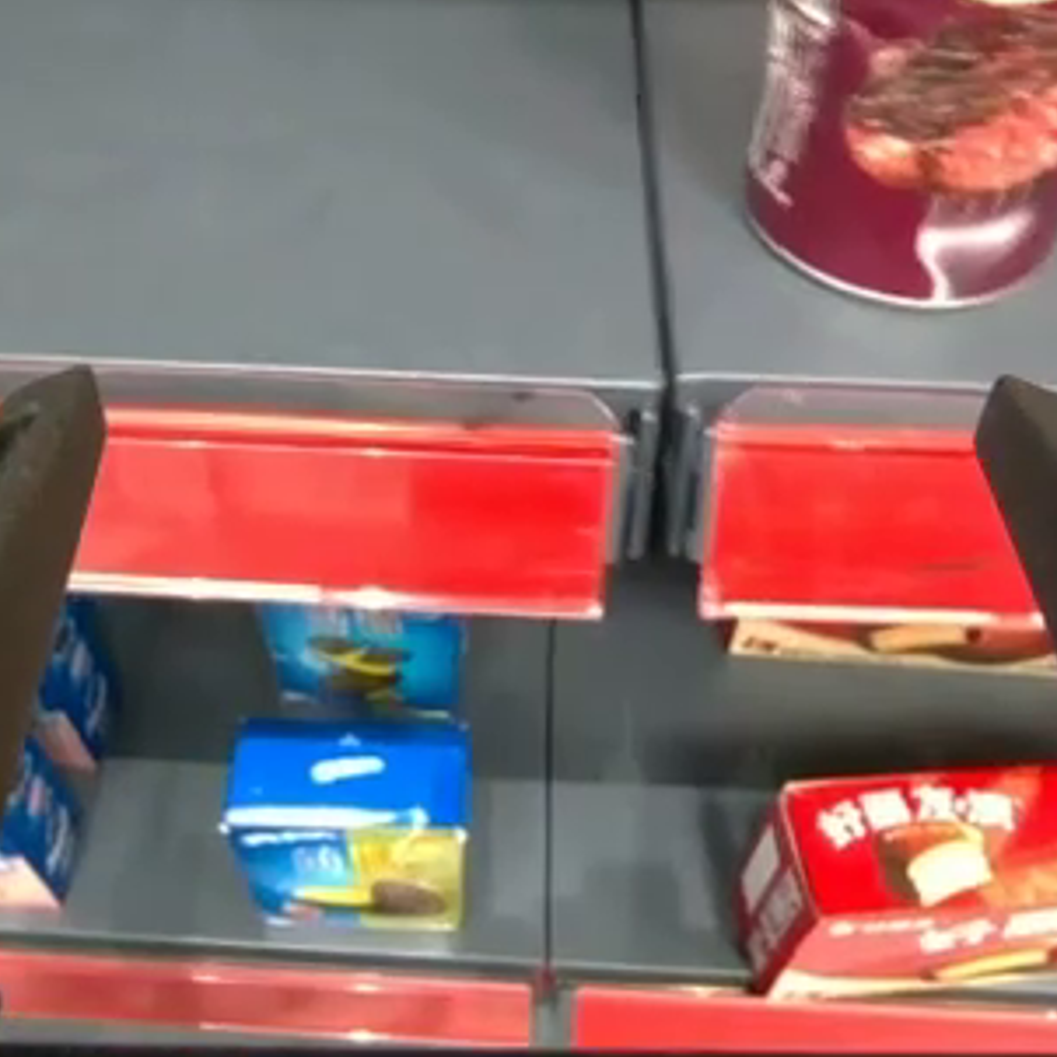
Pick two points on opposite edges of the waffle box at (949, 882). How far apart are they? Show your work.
Real size ~ 8.5 cm
Opposite edges: (938, 775), (960, 983)
Size in the image = sqrt((960 - 938)**2 + (983 - 775)**2) = 209 px
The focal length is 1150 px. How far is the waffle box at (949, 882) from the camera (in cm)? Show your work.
Depth = focal length * real size / size in the image = 1150 * 8.5 / 209 = 46.8 cm
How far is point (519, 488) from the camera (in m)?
0.221
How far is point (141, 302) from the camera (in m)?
0.228
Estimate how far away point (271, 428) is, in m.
0.219
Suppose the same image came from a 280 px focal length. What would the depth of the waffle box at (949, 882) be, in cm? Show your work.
Depth = focal length * real size / size in the image = 280 * 8.5 / 209 = 11.4 cm
